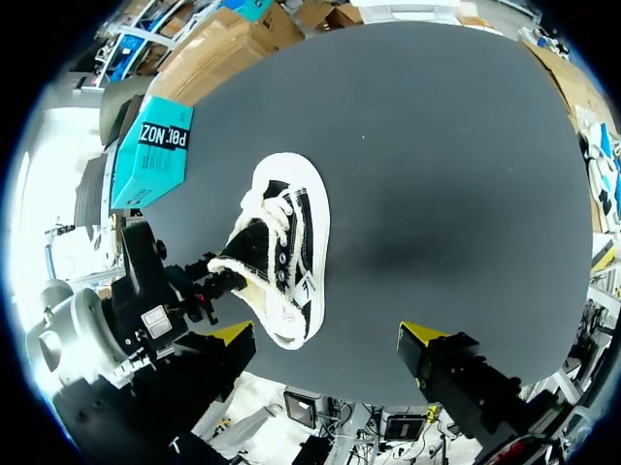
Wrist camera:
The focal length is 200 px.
- sensor-to-point [447, 222] distance (centimetres): 21
- point [437, 294]-point [232, 226] closer to camera: point [437, 294]
- point [332, 96] camera range (centimetres): 24
